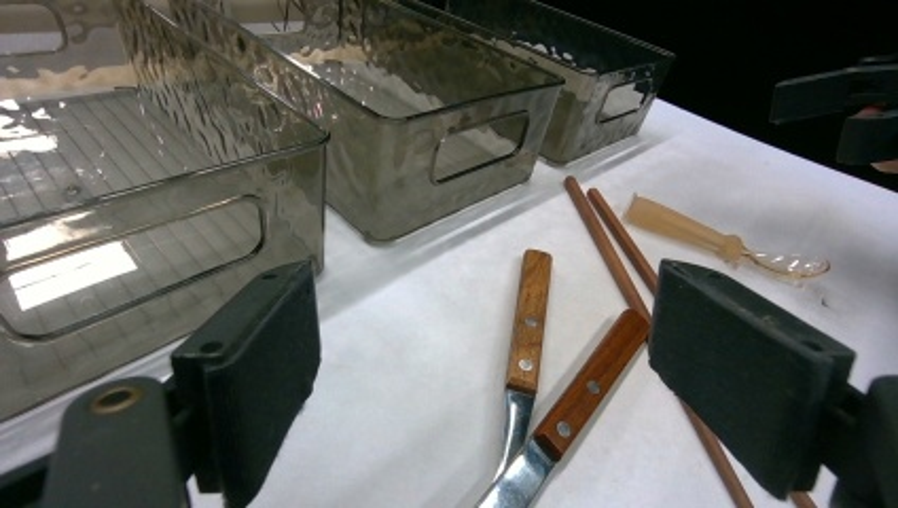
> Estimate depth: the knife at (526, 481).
0.164m
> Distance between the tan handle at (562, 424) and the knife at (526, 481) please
0.027m
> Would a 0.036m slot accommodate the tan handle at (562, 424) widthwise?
yes
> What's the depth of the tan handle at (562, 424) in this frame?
0.179m
